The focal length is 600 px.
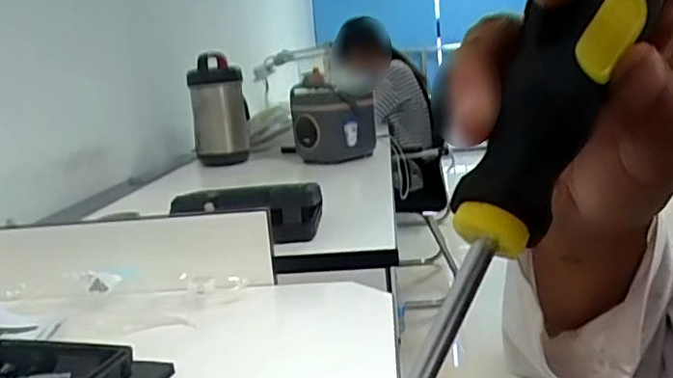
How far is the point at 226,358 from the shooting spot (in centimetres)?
71.5

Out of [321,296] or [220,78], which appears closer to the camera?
[321,296]

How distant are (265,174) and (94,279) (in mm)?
1007

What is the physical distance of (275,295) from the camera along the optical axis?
2.325 ft

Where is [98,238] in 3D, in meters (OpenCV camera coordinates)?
(-0.297, 0.062, 0.751)

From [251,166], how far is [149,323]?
1.068 meters

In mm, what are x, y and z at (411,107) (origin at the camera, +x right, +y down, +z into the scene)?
(294, -321, 2361)

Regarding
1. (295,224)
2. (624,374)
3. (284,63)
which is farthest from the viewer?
(284,63)

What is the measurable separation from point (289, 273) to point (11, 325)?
0.334 meters

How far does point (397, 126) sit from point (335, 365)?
1567 millimetres

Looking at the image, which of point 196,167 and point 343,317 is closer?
point 343,317

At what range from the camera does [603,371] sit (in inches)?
9.71

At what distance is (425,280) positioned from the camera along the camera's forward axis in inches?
98.47

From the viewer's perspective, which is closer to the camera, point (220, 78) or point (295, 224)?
point (295, 224)

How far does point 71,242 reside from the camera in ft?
2.480

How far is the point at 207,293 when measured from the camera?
673mm

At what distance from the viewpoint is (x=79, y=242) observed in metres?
0.752

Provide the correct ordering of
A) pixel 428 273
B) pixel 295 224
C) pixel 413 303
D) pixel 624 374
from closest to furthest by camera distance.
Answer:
1. pixel 624 374
2. pixel 295 224
3. pixel 413 303
4. pixel 428 273

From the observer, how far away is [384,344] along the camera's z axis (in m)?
0.768

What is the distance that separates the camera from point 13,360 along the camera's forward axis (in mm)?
517

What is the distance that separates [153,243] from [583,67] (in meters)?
0.700

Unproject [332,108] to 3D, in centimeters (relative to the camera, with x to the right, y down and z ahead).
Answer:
(-1.1, -21.2, 157.9)

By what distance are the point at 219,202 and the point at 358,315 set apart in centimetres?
28.0
